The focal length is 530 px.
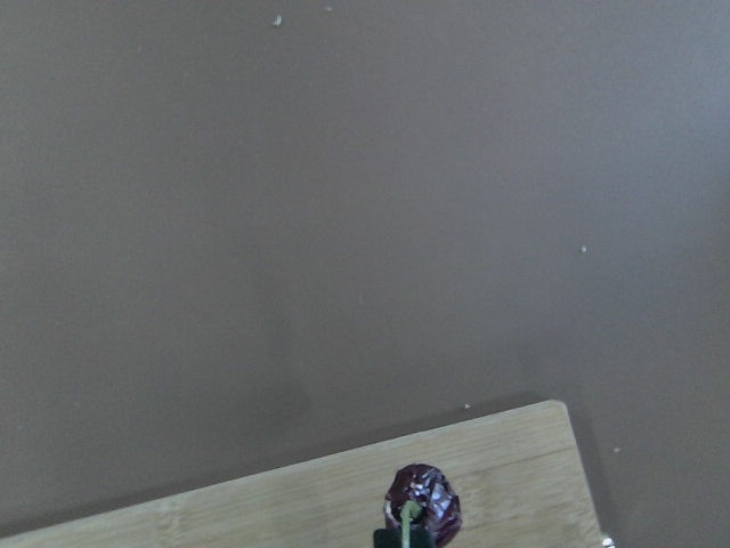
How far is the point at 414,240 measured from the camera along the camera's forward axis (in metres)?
0.269

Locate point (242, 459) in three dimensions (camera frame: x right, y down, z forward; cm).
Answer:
(-5.9, 8.7, 25.3)

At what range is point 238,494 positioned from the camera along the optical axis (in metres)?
0.239

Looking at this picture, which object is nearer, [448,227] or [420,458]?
[420,458]

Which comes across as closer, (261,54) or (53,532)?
(53,532)

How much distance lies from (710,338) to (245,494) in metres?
0.233

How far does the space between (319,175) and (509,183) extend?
98 millimetres

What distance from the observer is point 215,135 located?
28.0 centimetres

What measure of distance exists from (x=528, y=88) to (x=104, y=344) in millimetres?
255

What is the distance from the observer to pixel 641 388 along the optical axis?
0.254 meters

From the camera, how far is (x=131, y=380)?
0.855ft

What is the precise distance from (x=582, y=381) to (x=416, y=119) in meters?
0.156

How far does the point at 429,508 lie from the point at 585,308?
0.140 m

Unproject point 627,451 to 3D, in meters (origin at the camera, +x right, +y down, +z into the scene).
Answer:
(0.123, 0.082, 0.249)

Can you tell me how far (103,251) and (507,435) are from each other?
8.58 inches

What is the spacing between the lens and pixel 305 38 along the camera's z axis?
0.288m

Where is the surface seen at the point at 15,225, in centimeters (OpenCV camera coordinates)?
(-18.2, -2.7, 27.5)

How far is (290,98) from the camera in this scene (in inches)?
11.13

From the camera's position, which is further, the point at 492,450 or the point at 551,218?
the point at 551,218

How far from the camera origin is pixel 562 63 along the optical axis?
28.3 cm

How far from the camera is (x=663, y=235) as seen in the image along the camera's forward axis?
266mm
